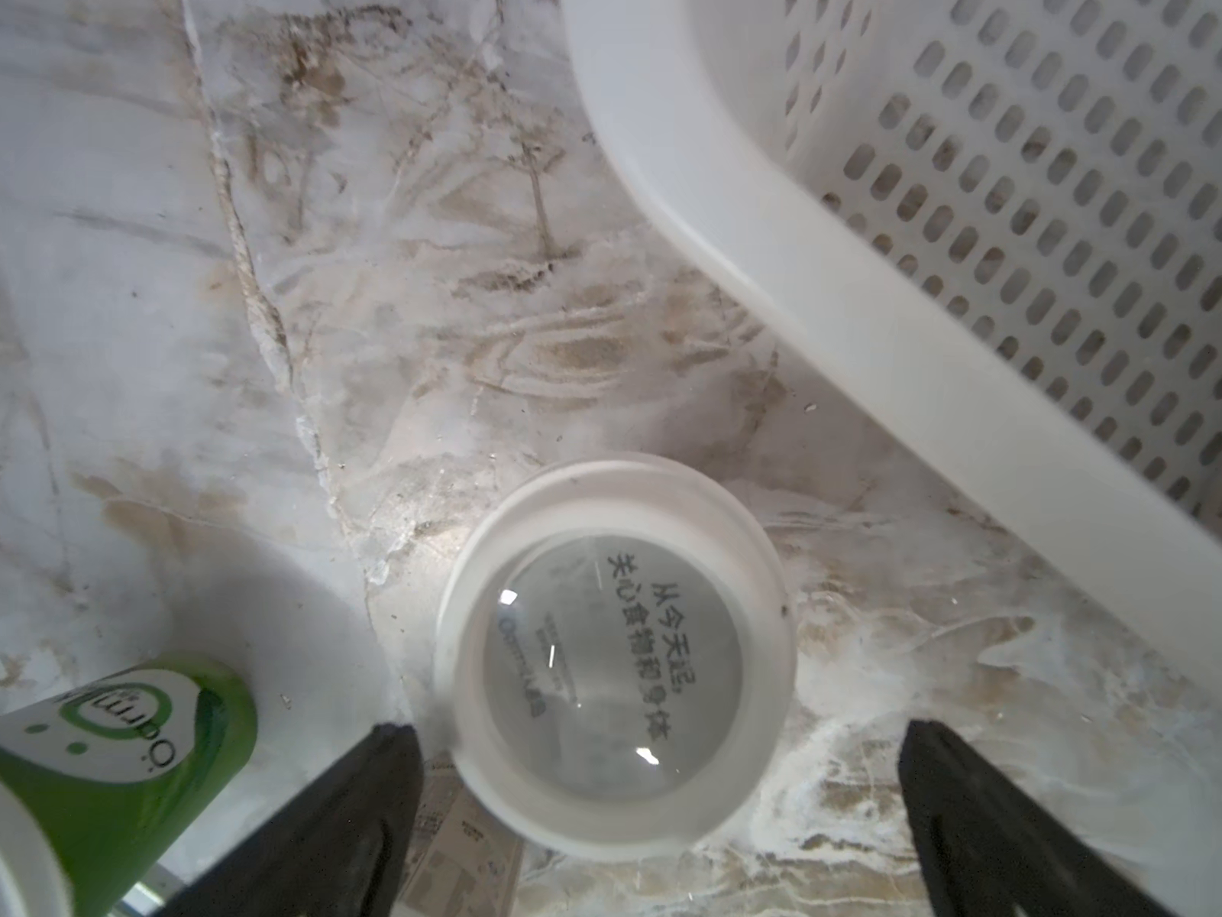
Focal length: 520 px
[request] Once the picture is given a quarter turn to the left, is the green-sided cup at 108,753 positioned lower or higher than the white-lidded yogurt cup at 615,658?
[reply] lower
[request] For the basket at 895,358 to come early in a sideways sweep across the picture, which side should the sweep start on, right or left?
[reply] right
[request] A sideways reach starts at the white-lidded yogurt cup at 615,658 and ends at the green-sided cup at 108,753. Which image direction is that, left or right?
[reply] left
